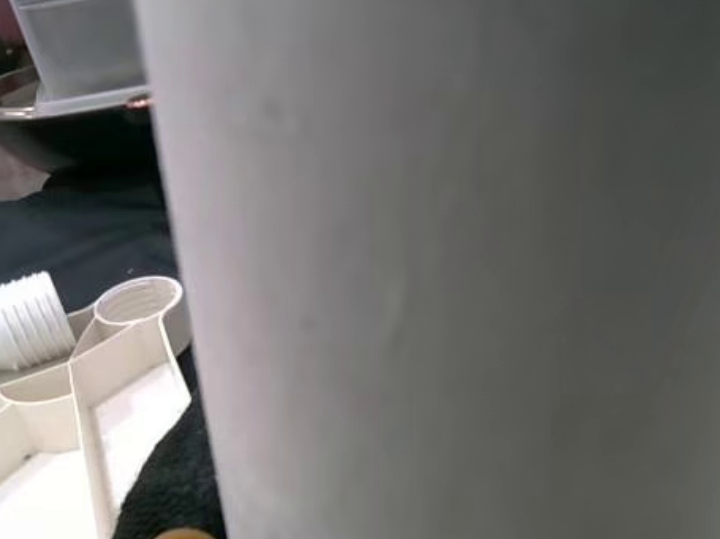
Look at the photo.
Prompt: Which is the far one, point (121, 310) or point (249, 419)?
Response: Point (121, 310) is further.

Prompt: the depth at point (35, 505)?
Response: 10.2 inches, roughly.

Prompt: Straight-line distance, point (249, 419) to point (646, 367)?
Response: Estimated: 1.4 inches.

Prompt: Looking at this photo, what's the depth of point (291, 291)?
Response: Maybe 2.1 inches.

